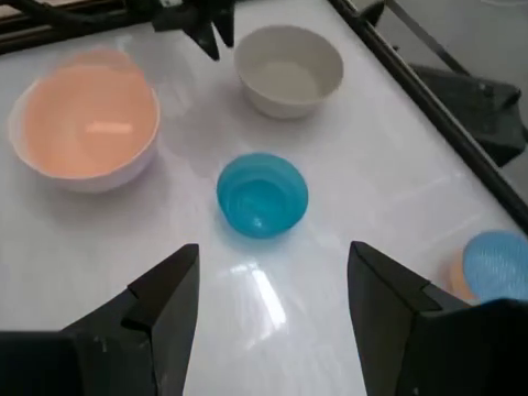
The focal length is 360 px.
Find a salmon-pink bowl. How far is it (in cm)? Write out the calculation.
Location: (86, 114)
Edge pixels: (30, 166), (150, 85)
Size in the image = sqrt((150 - 30)^2 + (166 - 85)^2) = 145 px
Physical size ≈ 18.6 cm
Distance = focal length * physical size / size in the image = 360 * 18.6 / 145 = 46.2 cm
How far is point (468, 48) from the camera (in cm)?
196.9
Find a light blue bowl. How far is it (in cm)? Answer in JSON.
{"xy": [508, 267], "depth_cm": 43.3}
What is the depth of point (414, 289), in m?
0.070
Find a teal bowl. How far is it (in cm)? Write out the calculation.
Location: (261, 196)
Edge pixels: (217, 195), (308, 195)
Size in the image = 308 - 217 = 91 px
Physical size ≈ 12.3 cm
Distance = focal length * physical size / size in the image = 360 * 12.3 / 91 = 48.7 cm
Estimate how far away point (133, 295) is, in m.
0.072
